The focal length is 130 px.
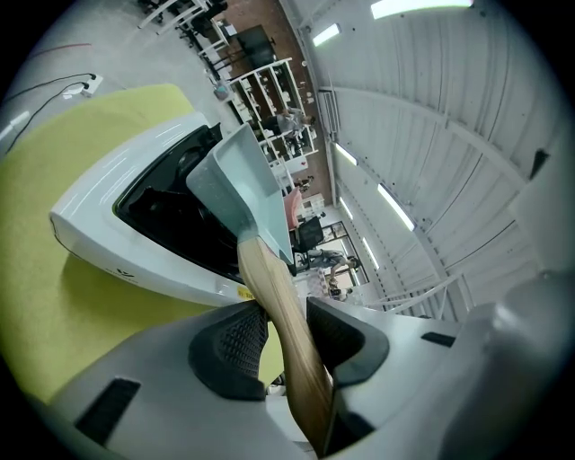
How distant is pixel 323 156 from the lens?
4.587 metres

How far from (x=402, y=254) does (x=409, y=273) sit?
49.7 cm

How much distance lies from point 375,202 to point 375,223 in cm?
71.4

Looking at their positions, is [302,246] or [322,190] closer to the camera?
[302,246]

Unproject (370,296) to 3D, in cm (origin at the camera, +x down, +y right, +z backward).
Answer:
(224.7, 294.7, -410.6)

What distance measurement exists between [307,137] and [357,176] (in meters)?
1.985

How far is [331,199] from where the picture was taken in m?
5.689

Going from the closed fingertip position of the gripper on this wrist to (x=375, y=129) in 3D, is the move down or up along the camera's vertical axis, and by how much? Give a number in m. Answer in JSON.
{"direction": "up", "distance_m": 2.194}

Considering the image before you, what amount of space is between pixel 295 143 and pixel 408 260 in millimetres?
4527

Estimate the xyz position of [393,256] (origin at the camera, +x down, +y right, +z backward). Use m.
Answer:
(0.647, 2.955, -3.209)

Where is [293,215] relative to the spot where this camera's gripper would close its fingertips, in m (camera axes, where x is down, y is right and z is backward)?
(-0.344, 0.094, -2.047)

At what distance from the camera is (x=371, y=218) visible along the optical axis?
389.6 centimetres

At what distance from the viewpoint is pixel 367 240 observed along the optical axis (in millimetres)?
4157

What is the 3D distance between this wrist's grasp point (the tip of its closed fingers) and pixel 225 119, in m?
3.464

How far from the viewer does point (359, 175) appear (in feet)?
11.868

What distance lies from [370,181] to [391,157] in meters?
1.126

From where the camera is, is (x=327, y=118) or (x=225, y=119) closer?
(x=225, y=119)

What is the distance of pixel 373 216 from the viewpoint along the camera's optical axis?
3.724 m

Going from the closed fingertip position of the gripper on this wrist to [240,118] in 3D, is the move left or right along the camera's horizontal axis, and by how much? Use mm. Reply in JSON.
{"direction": "left", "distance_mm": 1296}

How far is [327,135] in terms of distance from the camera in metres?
3.870

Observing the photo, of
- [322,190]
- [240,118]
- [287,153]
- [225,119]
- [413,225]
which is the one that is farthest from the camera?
[322,190]

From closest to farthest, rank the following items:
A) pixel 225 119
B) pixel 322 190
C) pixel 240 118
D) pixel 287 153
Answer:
pixel 225 119
pixel 240 118
pixel 287 153
pixel 322 190

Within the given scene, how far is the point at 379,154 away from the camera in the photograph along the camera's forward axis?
2.365 m

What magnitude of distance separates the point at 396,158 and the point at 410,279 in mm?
2797

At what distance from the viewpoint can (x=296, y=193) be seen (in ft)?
7.142

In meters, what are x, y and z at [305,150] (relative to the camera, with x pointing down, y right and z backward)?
(-2.790, 0.607, -4.142)
